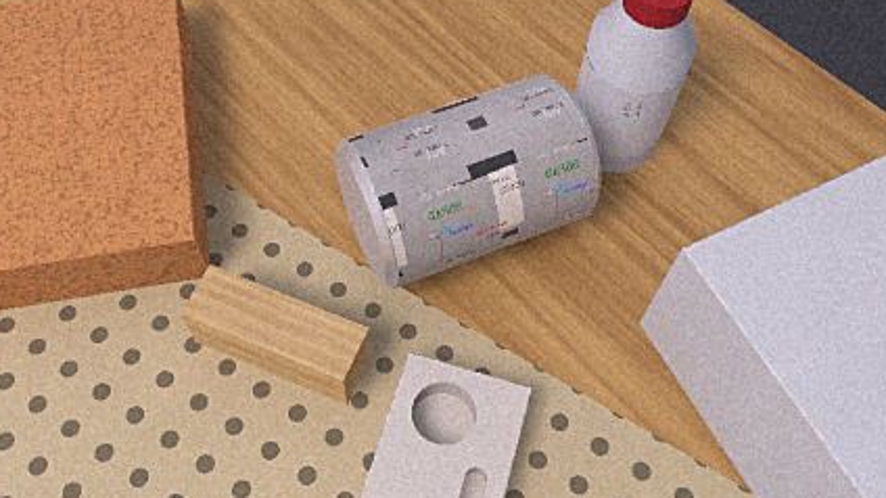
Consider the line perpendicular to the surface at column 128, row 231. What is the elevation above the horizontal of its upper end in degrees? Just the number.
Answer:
90
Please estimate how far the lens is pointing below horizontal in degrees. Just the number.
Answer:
61
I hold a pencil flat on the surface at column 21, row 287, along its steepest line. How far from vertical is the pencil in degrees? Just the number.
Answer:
0
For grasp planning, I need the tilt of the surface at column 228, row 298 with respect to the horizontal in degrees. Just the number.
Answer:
0
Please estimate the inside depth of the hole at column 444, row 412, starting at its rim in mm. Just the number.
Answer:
15
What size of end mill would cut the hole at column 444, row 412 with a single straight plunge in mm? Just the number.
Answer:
29
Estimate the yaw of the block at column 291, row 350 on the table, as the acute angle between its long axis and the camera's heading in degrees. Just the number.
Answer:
72
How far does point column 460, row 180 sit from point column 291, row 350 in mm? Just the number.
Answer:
105
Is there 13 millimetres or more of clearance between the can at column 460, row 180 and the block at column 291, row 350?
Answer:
yes
